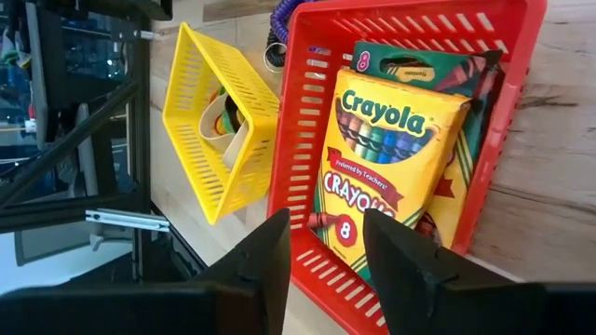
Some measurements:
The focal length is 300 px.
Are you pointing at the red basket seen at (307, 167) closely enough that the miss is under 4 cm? Yes
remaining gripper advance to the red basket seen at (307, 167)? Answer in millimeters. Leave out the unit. 86
